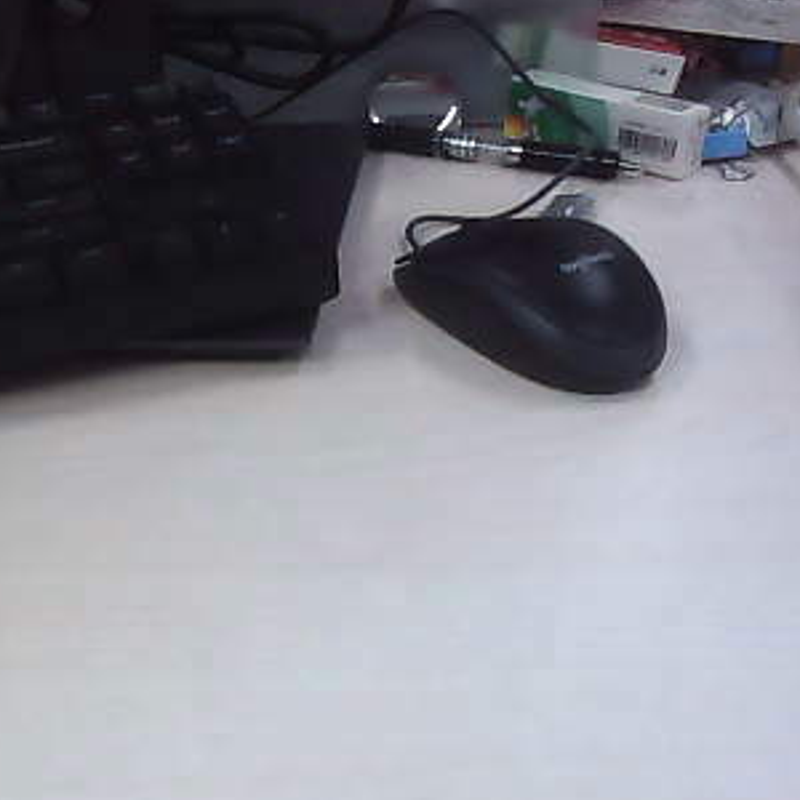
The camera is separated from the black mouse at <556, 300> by 39.0 cm.
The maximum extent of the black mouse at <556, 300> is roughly 8.7 cm.
